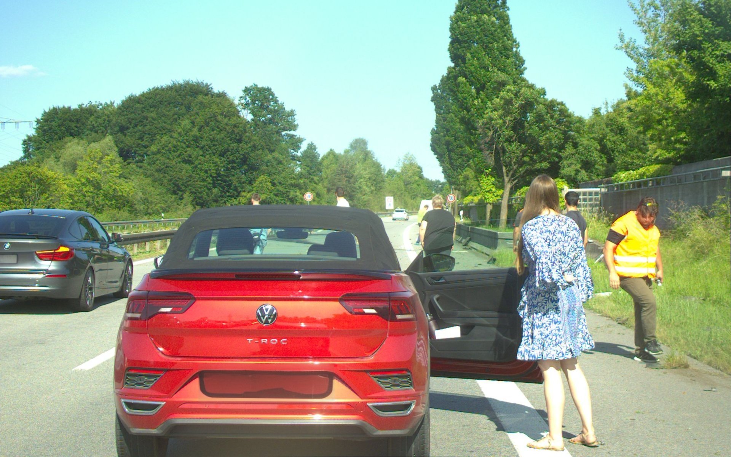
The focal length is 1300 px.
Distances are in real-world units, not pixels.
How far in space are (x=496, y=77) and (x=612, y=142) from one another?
40.9 ft

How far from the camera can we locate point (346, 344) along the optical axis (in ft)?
22.4

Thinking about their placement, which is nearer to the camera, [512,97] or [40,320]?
[40,320]

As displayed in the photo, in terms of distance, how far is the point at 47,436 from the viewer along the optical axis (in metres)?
8.59

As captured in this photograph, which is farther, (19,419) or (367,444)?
(19,419)

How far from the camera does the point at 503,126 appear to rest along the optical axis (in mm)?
54263

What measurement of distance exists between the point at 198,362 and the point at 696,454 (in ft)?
11.0

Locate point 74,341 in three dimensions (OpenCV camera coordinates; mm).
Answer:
(-3257, 1314, 14716)

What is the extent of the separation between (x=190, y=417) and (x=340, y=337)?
887 mm

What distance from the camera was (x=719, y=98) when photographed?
31.4 m

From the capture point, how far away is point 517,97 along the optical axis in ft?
174

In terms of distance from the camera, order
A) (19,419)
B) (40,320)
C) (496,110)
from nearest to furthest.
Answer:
(19,419), (40,320), (496,110)

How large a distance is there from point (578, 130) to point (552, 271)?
47065 millimetres

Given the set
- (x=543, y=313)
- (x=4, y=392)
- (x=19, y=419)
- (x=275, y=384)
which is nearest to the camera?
(x=275, y=384)

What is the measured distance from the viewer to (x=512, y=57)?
63758 mm

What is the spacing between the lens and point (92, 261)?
18.3 meters

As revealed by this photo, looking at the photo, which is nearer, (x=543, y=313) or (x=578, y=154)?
(x=543, y=313)

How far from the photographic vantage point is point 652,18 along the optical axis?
43297mm

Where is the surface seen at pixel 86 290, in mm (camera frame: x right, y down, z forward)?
(-3791, 903, 17894)

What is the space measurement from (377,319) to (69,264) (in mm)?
11671

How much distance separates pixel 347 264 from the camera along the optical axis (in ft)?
23.6

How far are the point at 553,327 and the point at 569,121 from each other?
4689 cm

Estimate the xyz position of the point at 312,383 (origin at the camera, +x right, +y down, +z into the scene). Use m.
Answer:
(-0.27, 0.83, 6.83)
